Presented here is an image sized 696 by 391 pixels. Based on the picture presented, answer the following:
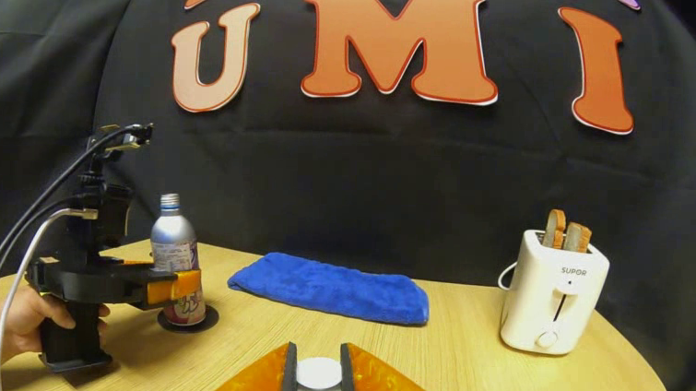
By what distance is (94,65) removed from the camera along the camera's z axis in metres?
0.707

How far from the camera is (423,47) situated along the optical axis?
47.2 centimetres

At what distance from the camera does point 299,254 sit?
2.055 ft

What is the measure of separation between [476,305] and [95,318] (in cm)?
56.3

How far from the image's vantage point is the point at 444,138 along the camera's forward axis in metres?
0.497

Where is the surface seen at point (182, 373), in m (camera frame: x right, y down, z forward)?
(-0.182, 0.224, 0.234)

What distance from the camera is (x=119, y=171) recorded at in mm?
777

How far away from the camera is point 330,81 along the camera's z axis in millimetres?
543

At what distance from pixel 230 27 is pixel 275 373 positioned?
0.813m

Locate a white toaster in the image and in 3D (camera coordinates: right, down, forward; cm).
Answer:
(554, 304), at (26.0, 14.1, 27.3)

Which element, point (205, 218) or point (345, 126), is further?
point (205, 218)

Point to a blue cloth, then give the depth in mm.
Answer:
(331,300), 450 mm

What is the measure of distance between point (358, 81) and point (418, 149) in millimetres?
184

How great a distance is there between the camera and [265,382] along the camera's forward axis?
0.316ft

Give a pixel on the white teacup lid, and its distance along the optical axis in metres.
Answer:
(319,374), 0.109 metres

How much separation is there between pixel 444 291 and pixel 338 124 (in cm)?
41.9

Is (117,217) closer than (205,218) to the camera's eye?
Yes

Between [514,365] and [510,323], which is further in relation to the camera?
[510,323]

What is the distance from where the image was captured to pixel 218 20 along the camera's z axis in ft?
2.020

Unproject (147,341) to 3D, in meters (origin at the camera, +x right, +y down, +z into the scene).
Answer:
(-0.260, 0.215, 0.276)
